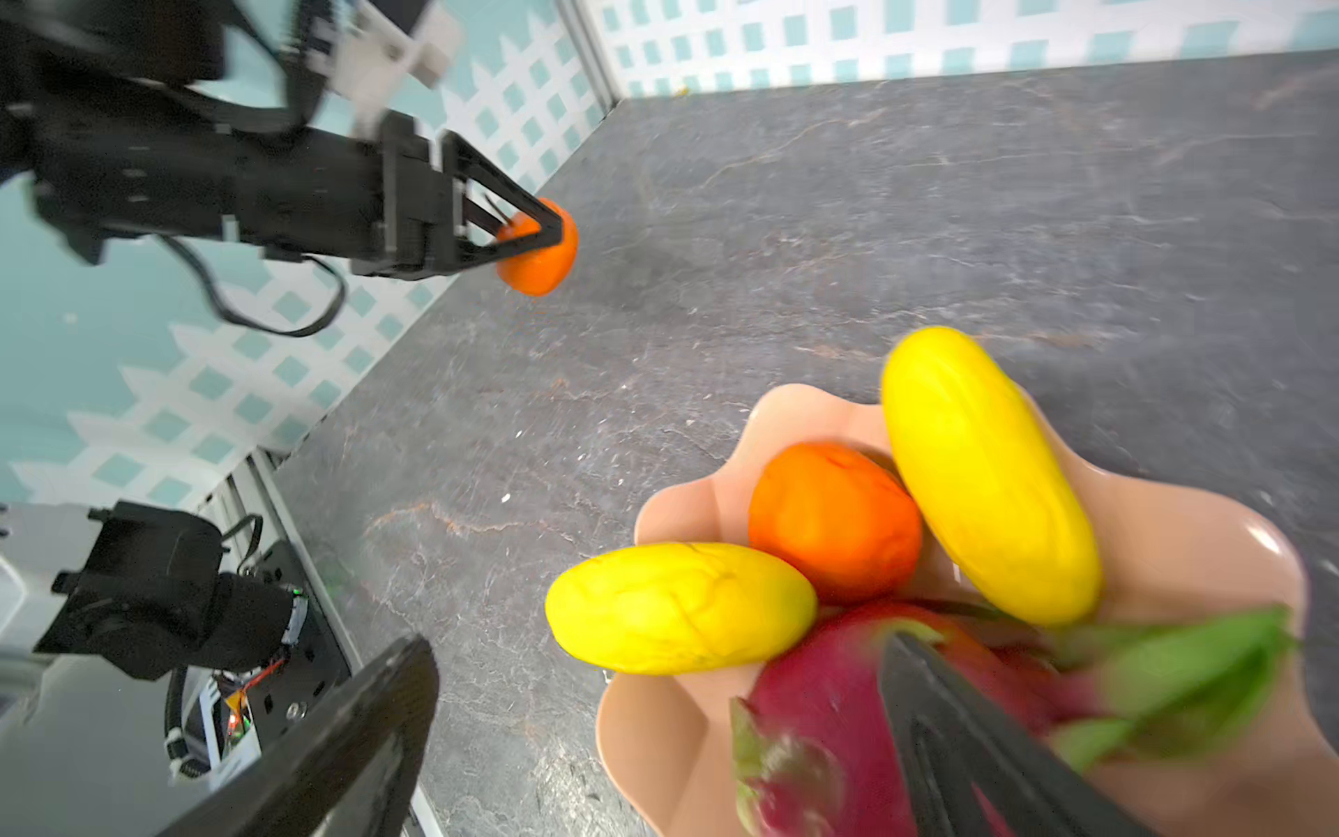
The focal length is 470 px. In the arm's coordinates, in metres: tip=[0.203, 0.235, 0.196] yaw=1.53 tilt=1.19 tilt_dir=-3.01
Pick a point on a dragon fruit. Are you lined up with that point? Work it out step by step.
Dragon fruit: at (818, 696)
Spot straight below the gripper: (763, 729)
Error right in the image ≈ 0.023 m
Error up in the image ≈ 0.008 m
Image right, in the arm's axes = (cos(yaw), sin(yaw)) = (cos(1.53), sin(1.53)) = (0.041, 0.999)
Image up, in the arm's axes = (-sin(yaw), cos(yaw)) = (-0.999, 0.041)
Move = error right * image right + error up * image up = 0.023 * (0.041, 0.999) + 0.008 * (-0.999, 0.041) = (-0.007, 0.023) m
Target = tip + move = (0.203, 0.235) + (-0.007, 0.023) = (0.196, 0.258) m
Length of the move = sqrt((-0.007)^2 + 0.023^2) = 0.024 m
Lined up (within 0.02 m)? 0.024 >= 0.02, so no
